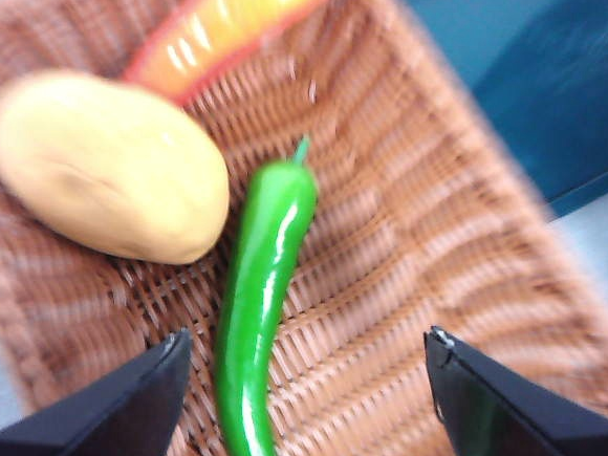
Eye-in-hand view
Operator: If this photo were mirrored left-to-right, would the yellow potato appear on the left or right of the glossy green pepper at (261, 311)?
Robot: right
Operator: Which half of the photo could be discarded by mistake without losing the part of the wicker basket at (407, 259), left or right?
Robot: left
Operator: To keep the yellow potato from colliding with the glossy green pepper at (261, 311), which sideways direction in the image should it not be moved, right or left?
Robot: right
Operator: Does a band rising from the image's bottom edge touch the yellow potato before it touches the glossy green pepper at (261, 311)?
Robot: no
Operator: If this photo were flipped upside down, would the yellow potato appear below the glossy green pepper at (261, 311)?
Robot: yes
